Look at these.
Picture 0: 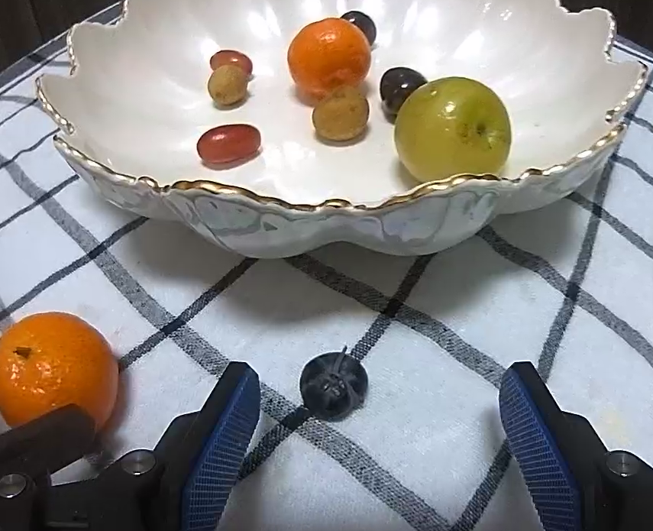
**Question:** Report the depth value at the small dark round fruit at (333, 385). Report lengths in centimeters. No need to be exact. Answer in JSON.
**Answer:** {"value_cm": 14}

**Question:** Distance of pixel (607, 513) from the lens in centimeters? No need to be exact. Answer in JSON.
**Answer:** {"value_cm": 6}

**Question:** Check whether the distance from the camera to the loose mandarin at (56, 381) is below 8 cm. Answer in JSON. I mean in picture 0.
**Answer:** {"value": false}

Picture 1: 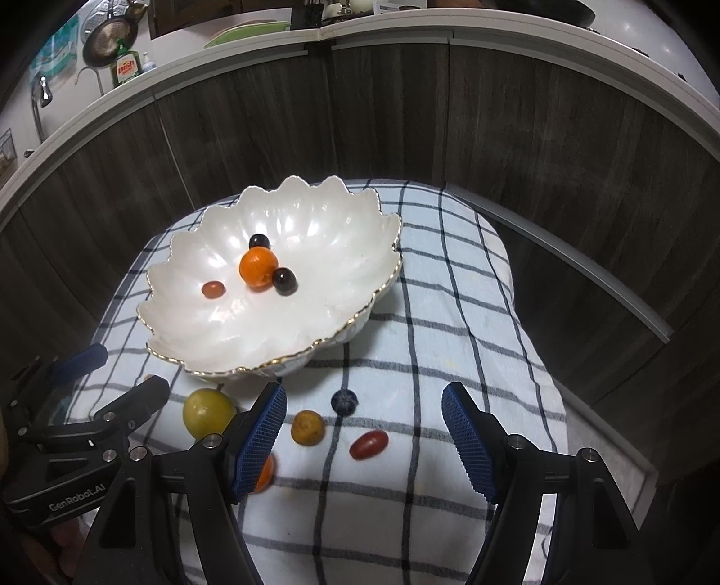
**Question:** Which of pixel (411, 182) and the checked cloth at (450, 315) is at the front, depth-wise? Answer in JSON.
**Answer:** {"value": "checked cloth at (450, 315)"}

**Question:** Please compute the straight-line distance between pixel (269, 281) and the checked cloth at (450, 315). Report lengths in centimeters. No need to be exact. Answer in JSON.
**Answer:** {"value_cm": 19}

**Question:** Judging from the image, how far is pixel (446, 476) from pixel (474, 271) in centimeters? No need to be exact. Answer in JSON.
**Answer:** {"value_cm": 22}

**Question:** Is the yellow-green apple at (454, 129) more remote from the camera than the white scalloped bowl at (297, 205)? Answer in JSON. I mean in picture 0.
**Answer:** {"value": true}

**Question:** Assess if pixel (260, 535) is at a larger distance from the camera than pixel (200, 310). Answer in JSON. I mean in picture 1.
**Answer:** {"value": false}

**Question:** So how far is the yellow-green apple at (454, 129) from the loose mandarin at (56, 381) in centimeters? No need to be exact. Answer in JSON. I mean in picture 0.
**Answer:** {"value_cm": 16}

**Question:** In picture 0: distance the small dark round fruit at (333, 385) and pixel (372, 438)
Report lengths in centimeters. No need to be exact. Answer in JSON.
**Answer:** {"value_cm": 2}

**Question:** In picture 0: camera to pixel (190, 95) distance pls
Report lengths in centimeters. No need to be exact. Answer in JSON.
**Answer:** {"value_cm": 26}

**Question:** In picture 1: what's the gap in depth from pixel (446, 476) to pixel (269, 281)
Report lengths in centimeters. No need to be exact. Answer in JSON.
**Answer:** {"value_cm": 12}

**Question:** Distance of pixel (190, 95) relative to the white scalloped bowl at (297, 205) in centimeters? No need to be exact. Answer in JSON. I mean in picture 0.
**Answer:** {"value_cm": 18}

